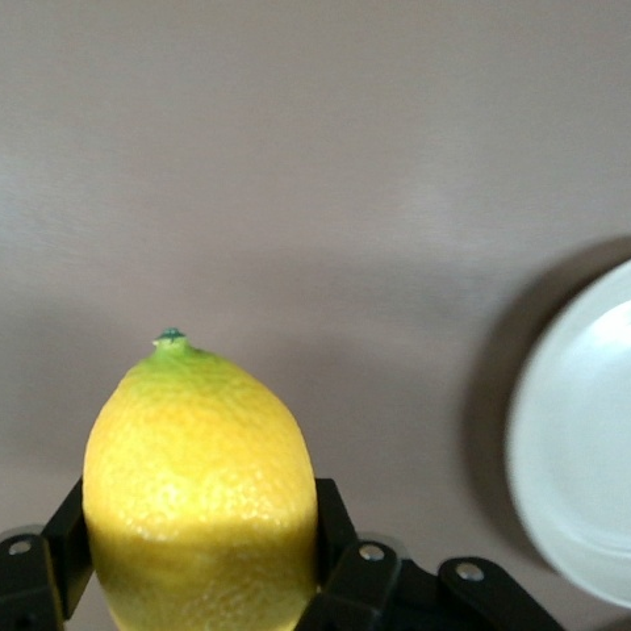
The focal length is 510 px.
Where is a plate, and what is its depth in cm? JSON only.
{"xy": [583, 423], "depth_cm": 26.7}
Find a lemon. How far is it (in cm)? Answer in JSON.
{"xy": [200, 483], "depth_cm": 11.3}
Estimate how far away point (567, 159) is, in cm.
25.6
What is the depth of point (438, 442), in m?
0.274
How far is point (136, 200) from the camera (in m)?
0.246
